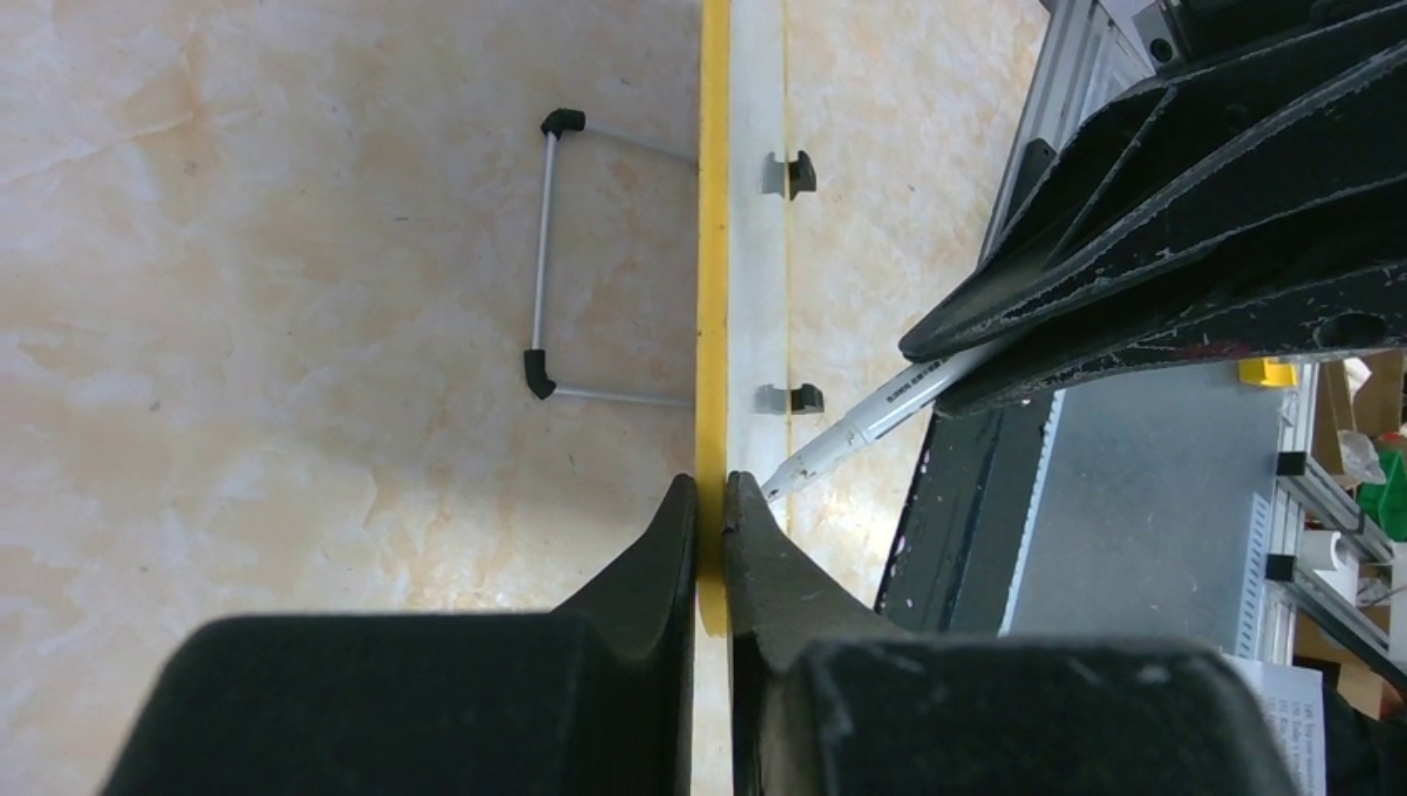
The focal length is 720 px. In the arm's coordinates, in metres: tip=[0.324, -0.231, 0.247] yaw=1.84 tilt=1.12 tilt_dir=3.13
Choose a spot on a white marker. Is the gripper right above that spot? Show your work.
White marker: at (911, 390)
Going straight down, the gripper lands at: (480, 511)
Error right in the image ≈ 0.048 m
Error up in the image ≈ 0.024 m
Image right, in the arm's axes = (cos(yaw), sin(yaw)) = (cos(1.84), sin(1.84)) = (-0.266, 0.964)
Image up, in the arm's axes = (-sin(yaw), cos(yaw)) = (-0.964, -0.266)
Move = error right * image right + error up * image up = 0.048 * (-0.266, 0.964) + 0.024 * (-0.964, -0.266) = (-0.036, 0.040) m
New position = tip + move = (0.324, -0.231) + (-0.036, 0.040) = (0.288, -0.191) m
Distance to move = sqrt((-0.036)^2 + 0.040^2) = 0.054 m
Lined up (within 0.02 m)? 0.054 >= 0.02, so no
